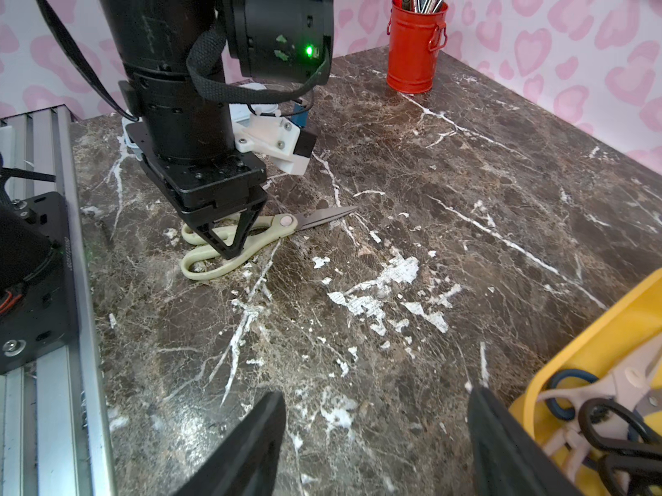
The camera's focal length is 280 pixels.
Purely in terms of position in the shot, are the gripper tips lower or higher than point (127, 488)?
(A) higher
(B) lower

(A) higher

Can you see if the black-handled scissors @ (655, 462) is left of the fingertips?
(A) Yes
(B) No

(B) No

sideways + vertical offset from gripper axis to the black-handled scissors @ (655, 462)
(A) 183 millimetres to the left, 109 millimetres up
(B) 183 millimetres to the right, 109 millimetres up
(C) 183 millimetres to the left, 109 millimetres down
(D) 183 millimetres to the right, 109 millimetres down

(D) 183 millimetres to the right, 109 millimetres down

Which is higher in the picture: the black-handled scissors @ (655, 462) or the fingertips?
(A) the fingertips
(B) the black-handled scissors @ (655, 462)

(A) the fingertips

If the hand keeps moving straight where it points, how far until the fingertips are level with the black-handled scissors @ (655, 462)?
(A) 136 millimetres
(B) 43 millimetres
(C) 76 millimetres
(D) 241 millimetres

(B) 43 millimetres

